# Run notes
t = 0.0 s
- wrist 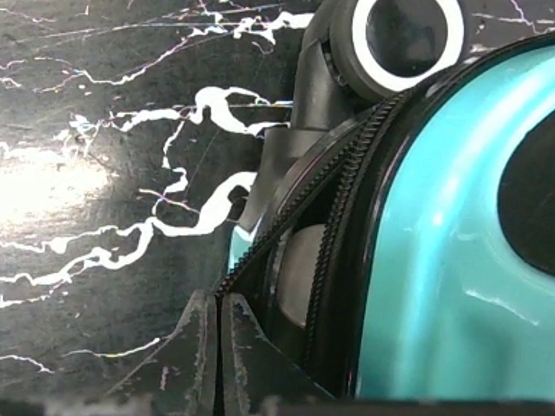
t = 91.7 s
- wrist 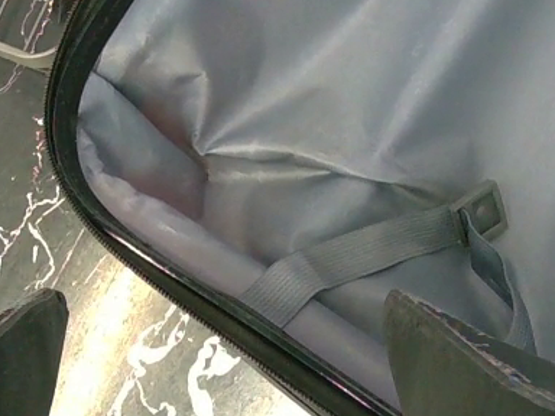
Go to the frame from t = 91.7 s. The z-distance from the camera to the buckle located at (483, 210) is 30.4 cm.
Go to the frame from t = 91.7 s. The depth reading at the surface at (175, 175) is 29.9 cm.
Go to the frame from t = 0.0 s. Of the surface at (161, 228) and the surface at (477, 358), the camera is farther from the surface at (161, 228).
